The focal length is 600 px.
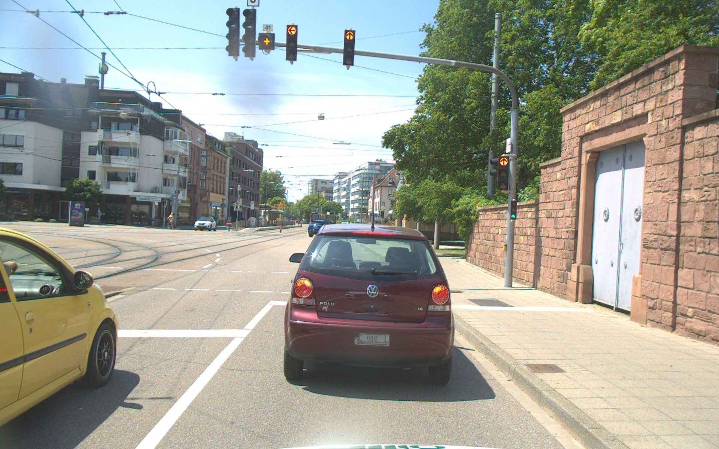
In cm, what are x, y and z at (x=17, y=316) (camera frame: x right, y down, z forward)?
(-228, 60, 396)

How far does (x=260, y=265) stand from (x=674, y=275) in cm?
1352

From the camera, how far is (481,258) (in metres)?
21.2

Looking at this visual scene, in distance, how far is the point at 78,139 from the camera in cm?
7027

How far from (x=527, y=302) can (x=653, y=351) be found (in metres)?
4.85

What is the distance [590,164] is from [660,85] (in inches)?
120

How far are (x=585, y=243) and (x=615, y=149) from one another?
187 centimetres

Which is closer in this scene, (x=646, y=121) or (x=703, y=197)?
(x=703, y=197)

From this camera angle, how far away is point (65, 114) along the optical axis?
230ft

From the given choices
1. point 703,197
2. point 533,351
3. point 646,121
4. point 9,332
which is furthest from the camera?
point 646,121

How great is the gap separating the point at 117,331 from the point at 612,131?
9.08 m

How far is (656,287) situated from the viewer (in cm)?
909

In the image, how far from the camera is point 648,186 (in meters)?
9.44

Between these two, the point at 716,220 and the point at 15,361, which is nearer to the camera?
the point at 15,361

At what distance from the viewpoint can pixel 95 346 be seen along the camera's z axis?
514 cm

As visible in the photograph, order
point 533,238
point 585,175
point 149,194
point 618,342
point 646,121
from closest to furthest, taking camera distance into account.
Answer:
point 618,342
point 646,121
point 585,175
point 533,238
point 149,194

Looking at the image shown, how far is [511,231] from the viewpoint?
15.1m

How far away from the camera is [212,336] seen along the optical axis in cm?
765

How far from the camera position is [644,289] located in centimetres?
941

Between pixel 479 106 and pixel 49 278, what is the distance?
73.1 ft

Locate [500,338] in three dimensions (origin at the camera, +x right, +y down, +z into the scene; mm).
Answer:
(1744, 1436, 7779)

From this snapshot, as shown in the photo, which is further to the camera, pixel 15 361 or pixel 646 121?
pixel 646 121

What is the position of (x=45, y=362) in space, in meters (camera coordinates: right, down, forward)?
(-2.24, 0.95, 4.25)
